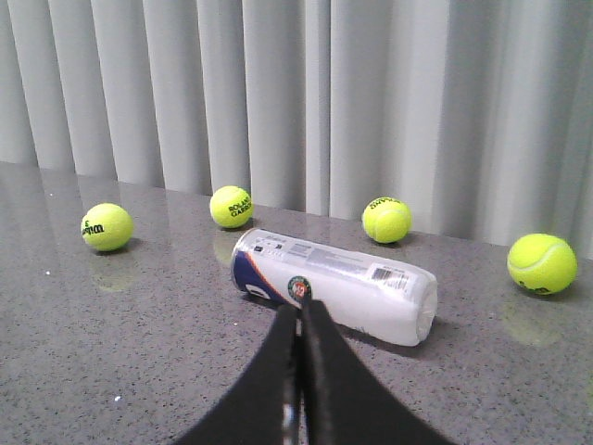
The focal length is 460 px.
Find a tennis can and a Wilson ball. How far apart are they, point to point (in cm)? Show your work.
Tennis can: at (382, 297), depth ≈ 40.3 cm
Wilson ball: at (106, 226), depth ≈ 62.2 cm
Difference across the image ≈ 33.7 cm
Depth difference = 62.2 - 40.3 = 21.9 cm
Straight-line distance = sqrt(difference across the image^2 + depth difference^2) = sqrt(33.7^2 + 21.9^2) = 40.2 cm
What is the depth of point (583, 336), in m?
0.439
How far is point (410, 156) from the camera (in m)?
0.689
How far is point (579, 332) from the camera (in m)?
0.445
